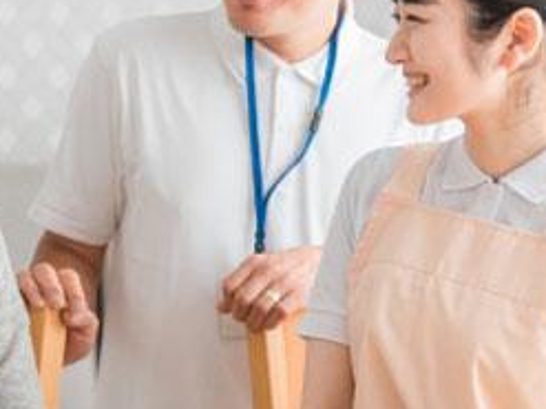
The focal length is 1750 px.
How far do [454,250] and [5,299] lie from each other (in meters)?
0.52

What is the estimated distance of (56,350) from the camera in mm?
2110

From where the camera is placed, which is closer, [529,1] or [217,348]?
[529,1]

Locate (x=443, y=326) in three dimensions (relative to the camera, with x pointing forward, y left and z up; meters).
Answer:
(1.83, -0.18, -0.13)

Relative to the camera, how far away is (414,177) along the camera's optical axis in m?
1.96

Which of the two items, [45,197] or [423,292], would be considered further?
[45,197]

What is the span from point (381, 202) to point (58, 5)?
2.21m

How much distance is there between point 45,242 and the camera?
249cm

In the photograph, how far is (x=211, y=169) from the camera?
2367 millimetres

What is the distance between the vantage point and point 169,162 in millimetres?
2376

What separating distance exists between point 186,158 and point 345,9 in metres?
0.31

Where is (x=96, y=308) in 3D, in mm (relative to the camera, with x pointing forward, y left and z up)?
(2477, 250, -147)

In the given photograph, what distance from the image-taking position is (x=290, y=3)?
231 centimetres

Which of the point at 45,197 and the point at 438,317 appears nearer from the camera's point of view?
the point at 438,317

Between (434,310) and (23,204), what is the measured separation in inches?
79.9

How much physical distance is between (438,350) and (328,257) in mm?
206

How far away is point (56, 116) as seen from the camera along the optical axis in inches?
159

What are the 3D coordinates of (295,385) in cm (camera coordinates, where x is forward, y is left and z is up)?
(210, -3, -22)

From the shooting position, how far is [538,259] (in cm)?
180

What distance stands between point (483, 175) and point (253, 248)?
539 millimetres

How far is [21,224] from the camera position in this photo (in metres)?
3.71
